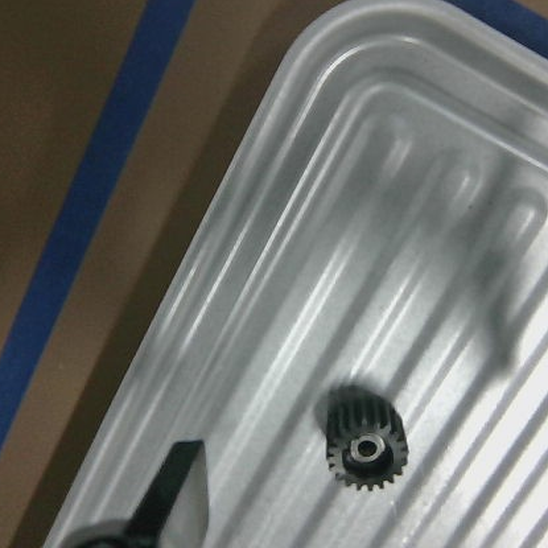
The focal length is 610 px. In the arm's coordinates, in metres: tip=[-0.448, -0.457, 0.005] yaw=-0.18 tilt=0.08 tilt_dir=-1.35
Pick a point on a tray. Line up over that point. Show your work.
Tray: pixel (350, 177)
Going straight down, the gripper lands at: (385, 452)
Offset right in the picture ≈ -0.008 m
Offset up in the picture ≈ 0.072 m
Picture right, in the arm's axes = (cos(yaw), sin(yaw)) = (cos(-0.18), sin(-0.18)) = (0.984, -0.179)
Picture up, in the arm's axes = (-sin(yaw), cos(yaw)) = (0.179, 0.984)
Move = offset right · picture right + offset up · picture up = -0.008 · (0.984, -0.179) + 0.072 · (0.179, 0.984) = (0.005, 0.072) m
Goal = tip + move = (-0.448, -0.457) + (0.005, 0.072) = (-0.443, -0.385) m
Distance to move = √(0.005² + 0.072²) = 0.072 m
Already lined up (within 0.02 m)? 0.072 ≥ 0.02, so no
